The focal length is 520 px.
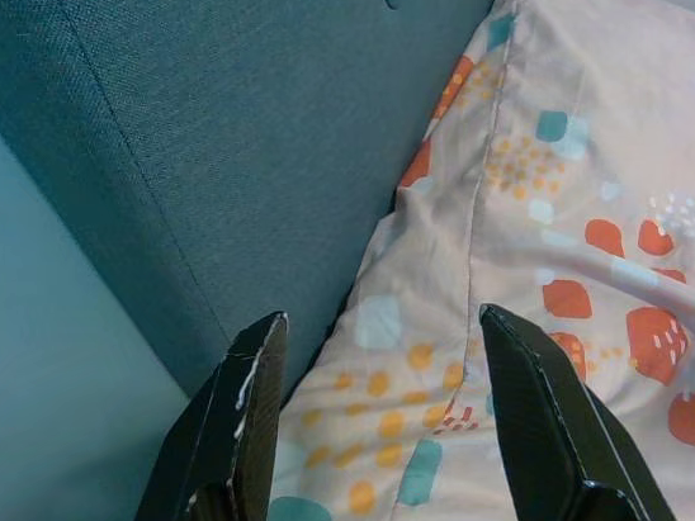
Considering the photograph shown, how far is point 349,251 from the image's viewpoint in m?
0.371

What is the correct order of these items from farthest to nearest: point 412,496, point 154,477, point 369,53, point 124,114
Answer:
point 369,53, point 412,496, point 124,114, point 154,477

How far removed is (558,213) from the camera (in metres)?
0.328

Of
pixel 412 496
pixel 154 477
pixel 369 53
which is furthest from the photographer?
pixel 369 53

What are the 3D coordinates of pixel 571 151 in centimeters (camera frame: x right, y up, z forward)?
(15.2, 7.4, 34.8)

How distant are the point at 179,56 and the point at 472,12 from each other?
0.353 meters

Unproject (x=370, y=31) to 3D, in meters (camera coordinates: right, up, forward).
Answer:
(0.014, 0.141, 0.313)

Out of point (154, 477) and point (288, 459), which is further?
point (288, 459)

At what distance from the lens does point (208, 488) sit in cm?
6.9

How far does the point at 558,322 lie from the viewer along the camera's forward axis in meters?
0.281

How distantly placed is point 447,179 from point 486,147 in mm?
36

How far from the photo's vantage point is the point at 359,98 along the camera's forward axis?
0.325 meters

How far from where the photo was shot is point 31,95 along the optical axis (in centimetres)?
19.4

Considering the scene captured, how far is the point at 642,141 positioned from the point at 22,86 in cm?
37.1

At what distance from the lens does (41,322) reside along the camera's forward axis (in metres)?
0.292

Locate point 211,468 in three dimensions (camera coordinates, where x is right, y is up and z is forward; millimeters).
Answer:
(-18, -28, 71)

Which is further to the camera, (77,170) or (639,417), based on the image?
(639,417)

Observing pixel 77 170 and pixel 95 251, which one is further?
pixel 95 251

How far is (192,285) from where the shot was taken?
255 mm

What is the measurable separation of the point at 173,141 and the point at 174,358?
7.04 inches

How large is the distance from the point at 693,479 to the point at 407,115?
286 millimetres

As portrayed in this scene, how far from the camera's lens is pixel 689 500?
23.8 centimetres

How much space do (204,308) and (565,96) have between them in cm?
29.1
